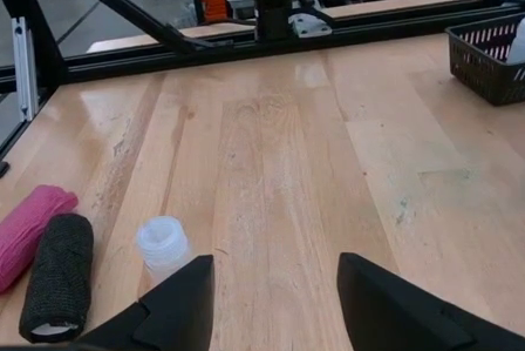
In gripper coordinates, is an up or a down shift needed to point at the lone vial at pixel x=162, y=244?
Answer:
Down
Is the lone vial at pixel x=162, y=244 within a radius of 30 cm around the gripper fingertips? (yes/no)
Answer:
Yes
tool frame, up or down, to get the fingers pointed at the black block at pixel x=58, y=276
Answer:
Down
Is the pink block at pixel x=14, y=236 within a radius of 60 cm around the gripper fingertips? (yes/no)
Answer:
Yes
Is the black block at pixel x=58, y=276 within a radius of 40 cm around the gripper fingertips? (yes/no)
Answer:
Yes
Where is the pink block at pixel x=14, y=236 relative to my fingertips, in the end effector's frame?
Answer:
19.6 cm left, 7.8 cm down and 18.7 cm forward
